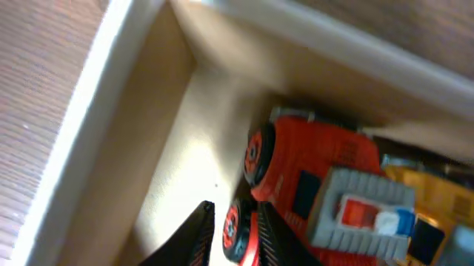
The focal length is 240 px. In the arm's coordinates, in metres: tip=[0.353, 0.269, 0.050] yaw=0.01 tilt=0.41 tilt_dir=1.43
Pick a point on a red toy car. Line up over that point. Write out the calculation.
Red toy car: pixel (300, 144)
Where the gripper would land: (229, 184)
Error right in the picture ≈ 0.029 m
Error up in the picture ≈ 0.029 m
Picture right, in the arm's axes = (cos(yaw), sin(yaw)) = (cos(0.01), sin(0.01)) = (1.000, 0.010)
Picture up, in the arm's axes = (-sin(yaw), cos(yaw)) = (-0.010, 1.000)
Move = error right × picture right + error up × picture up = 0.029 × (1.000, 0.010) + 0.029 × (-0.010, 1.000) = (0.029, 0.029) m
Target = tip + move = (0.353, 0.269) + (0.029, 0.029) = (0.382, 0.298) m
Distance to move = √(0.029² + 0.029²) = 0.041 m
Lined up to begin with (within 0.02 m)? 0.041 ≥ 0.02, so no
